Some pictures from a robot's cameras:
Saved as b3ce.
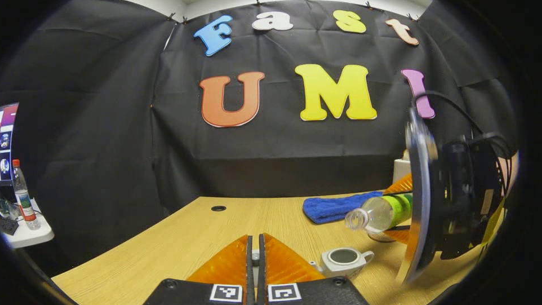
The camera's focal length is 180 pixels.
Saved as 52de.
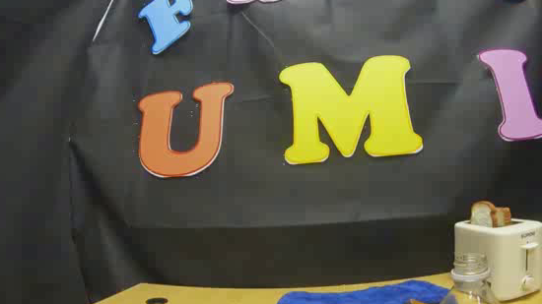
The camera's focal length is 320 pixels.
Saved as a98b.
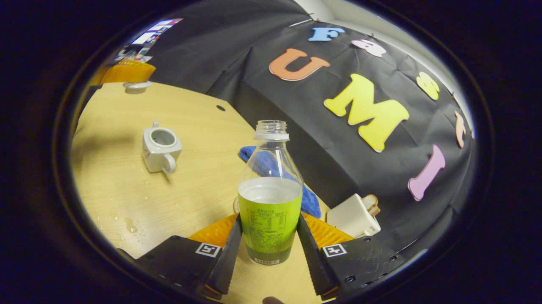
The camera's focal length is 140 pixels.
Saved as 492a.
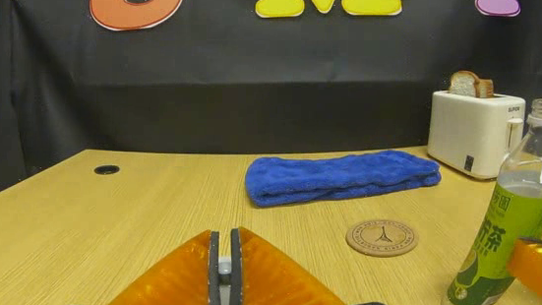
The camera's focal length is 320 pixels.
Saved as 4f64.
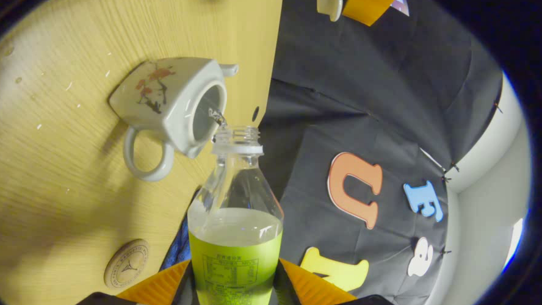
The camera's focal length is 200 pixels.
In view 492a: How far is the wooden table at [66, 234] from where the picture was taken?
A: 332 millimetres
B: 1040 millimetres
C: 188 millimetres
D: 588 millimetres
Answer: A
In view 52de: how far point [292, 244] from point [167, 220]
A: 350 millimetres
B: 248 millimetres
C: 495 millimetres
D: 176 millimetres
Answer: A
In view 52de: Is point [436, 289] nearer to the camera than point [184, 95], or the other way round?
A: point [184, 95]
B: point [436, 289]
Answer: B
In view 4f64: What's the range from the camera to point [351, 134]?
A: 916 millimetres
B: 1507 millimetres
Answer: A
